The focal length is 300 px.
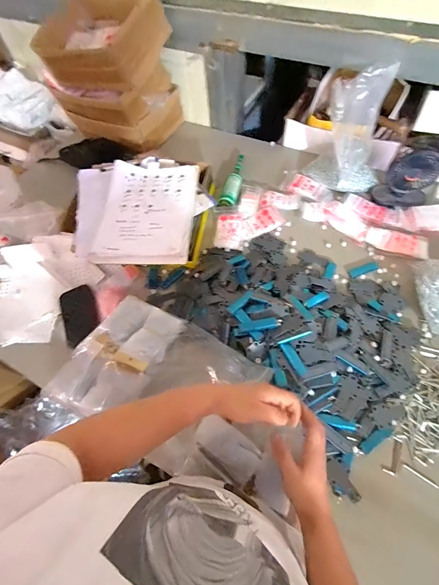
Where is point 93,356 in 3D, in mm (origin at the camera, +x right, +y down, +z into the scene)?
(-249, 127, 595)

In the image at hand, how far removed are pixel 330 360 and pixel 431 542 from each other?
1.151 feet

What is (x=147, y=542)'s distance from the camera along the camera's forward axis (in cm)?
26.0

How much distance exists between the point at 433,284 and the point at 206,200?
1.801 feet

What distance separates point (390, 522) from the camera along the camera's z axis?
0.588 meters

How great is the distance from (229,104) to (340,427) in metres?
1.031

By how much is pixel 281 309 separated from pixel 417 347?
12.30 inches

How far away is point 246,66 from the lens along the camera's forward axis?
106.0 centimetres

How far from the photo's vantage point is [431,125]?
0.855 metres

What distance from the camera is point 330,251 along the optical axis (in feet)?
2.606

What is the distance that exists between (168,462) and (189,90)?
1107 mm

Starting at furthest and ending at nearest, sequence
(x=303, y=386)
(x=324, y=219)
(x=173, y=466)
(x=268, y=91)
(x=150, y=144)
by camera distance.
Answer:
(x=268, y=91), (x=150, y=144), (x=324, y=219), (x=303, y=386), (x=173, y=466)

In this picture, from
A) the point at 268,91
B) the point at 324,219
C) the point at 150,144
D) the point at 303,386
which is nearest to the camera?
the point at 303,386

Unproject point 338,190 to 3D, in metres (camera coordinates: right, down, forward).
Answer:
(0.343, -0.295, 0.867)

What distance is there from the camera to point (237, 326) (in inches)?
25.14

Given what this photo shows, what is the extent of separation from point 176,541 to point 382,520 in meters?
0.536

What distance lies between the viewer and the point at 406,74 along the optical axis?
2.660 feet

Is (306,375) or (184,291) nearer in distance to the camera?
(306,375)

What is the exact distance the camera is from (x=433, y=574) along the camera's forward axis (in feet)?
1.694

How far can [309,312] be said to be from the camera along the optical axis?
63.7cm

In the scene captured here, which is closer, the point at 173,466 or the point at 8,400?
the point at 173,466

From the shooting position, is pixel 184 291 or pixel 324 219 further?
pixel 324 219

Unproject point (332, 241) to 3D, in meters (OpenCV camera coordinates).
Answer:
(0.304, -0.137, 0.806)
